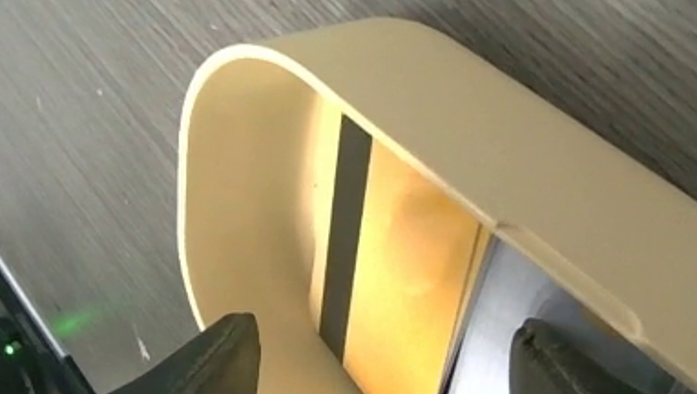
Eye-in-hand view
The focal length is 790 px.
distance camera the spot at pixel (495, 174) Close to 12 cm.
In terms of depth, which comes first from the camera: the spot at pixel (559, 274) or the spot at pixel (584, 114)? The spot at pixel (559, 274), by the look of it.
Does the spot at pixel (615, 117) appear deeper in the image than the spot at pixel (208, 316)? Nope
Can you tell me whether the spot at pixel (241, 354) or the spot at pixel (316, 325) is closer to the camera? That would be the spot at pixel (241, 354).
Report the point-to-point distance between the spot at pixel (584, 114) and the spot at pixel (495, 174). About 3 cm.
